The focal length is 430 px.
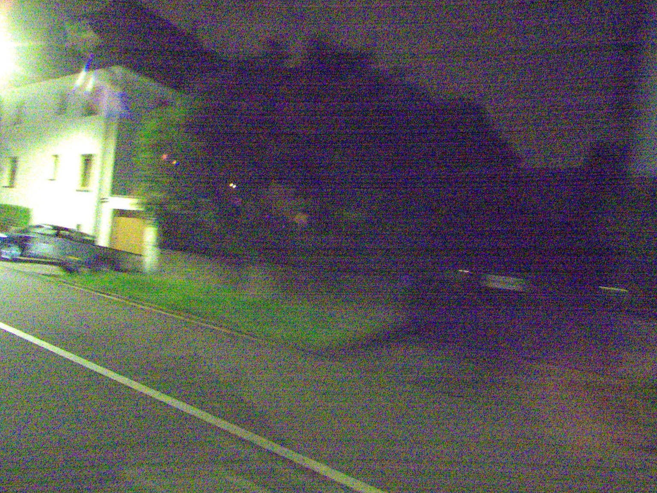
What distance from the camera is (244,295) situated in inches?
379

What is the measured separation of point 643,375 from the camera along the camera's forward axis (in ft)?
18.4

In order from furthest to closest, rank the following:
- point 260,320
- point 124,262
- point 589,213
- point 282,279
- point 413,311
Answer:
point 589,213 > point 124,262 > point 282,279 > point 413,311 > point 260,320

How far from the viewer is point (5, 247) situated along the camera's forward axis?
40.3 feet

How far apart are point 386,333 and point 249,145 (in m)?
4.66

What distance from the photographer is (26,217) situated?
17030 mm

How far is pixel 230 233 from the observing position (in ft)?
33.8

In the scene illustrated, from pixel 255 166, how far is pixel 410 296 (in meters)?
4.34

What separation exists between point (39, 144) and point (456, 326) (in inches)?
793

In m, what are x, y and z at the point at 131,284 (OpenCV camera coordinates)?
(-4.12, 0.77, 8.92)

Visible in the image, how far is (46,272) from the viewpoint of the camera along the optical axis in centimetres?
1075

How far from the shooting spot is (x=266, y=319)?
7181 millimetres

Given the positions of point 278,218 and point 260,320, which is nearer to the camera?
point 260,320

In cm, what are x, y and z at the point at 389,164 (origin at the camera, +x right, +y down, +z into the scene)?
(135, -175, 946)

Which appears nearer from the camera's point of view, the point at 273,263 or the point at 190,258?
the point at 273,263

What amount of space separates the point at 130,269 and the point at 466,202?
894 cm

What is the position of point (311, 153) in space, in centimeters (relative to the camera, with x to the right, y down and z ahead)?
(-33, -168, 808)

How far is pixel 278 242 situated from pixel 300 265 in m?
0.80

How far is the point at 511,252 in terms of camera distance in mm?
18890

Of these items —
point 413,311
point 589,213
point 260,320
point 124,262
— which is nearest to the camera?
point 260,320

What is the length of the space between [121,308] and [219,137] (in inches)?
169

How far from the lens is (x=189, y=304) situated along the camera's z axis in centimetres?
769

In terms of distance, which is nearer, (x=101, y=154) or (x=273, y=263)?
(x=273, y=263)
